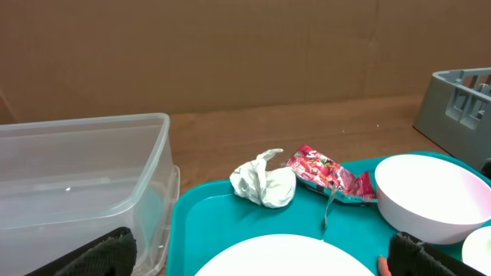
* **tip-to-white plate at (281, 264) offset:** right 1.9cm; down 14.6cm; forward 11.4cm
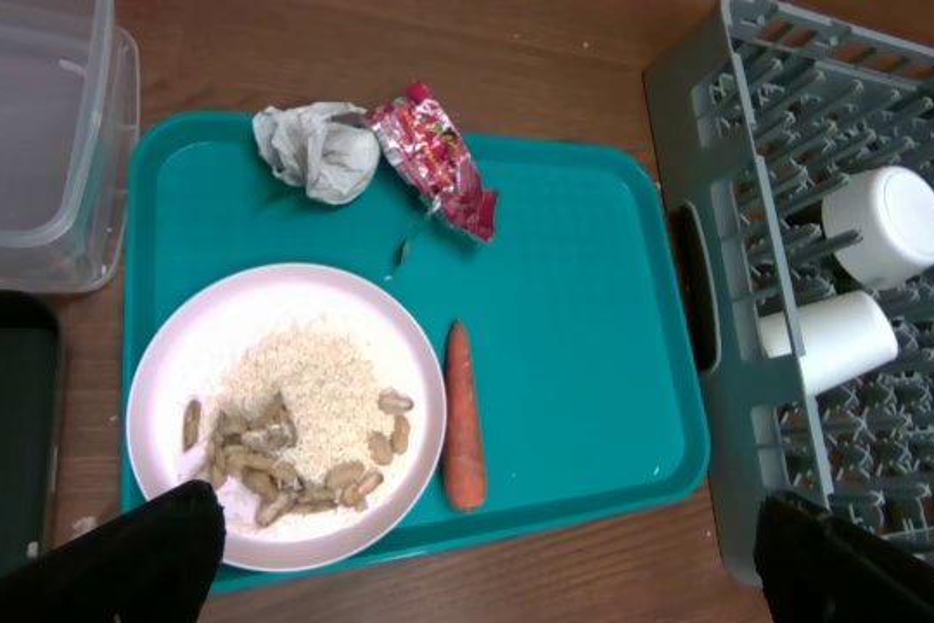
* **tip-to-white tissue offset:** left 11.0cm; up 0.6cm; forward 29.6cm
